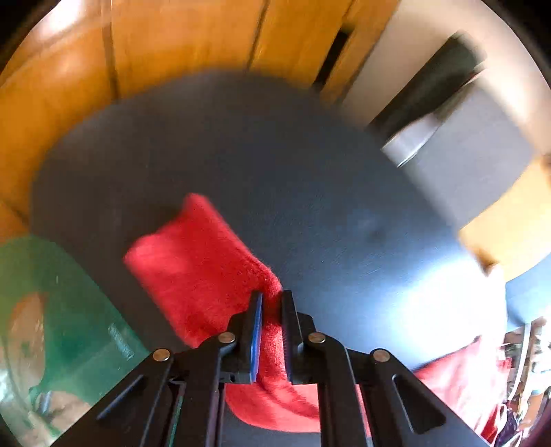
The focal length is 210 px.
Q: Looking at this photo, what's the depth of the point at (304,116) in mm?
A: 317
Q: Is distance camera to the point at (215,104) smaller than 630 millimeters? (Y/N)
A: Y.
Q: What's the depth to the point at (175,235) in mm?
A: 180
